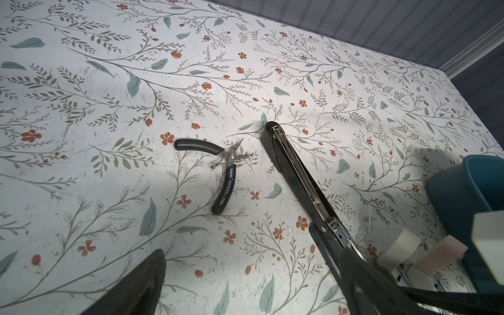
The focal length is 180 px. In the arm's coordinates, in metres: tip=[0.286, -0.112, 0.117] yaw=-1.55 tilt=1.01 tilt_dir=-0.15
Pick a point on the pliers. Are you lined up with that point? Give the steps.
Pliers: pixel (184, 145)
Going straight down, the gripper lands at: (223, 263)
Error right in the picture ≈ -0.058 m
Error up in the picture ≈ 0.117 m
Picture right, in the arm's axes = (cos(yaw), sin(yaw)) = (cos(-1.55), sin(-1.55)) = (0.021, -1.000)
Picture up, in the arm's axes = (-sin(yaw), cos(yaw)) = (1.000, 0.021)
Move = error right × picture right + error up × picture up = -0.058 × (0.021, -1.000) + 0.117 × (1.000, 0.021) = (0.116, 0.060) m
Goal = tip + move = (0.286, -0.112) + (0.116, 0.060) = (0.402, -0.052) m
Distance to move = √(0.116² + 0.060²) = 0.131 m
Lined up (within 0.02 m)? 0.131 ≥ 0.02, so no
